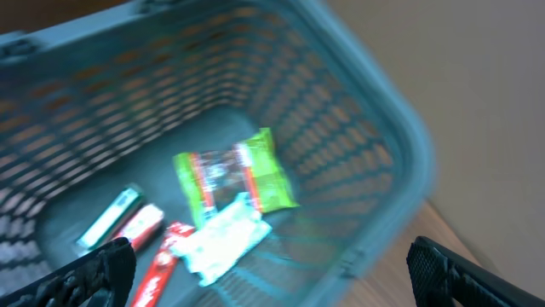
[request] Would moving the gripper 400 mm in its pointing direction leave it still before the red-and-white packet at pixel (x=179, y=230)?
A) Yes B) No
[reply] B
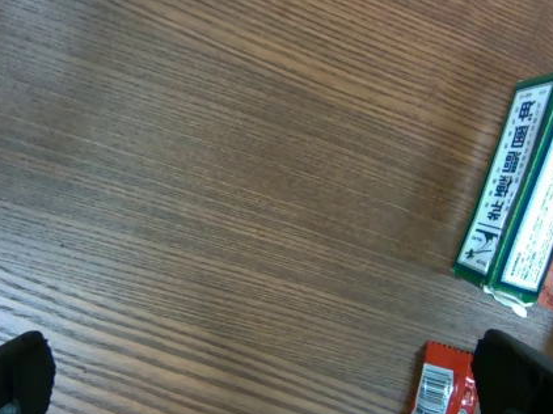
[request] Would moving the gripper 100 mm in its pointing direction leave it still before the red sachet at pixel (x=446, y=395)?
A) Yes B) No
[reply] B
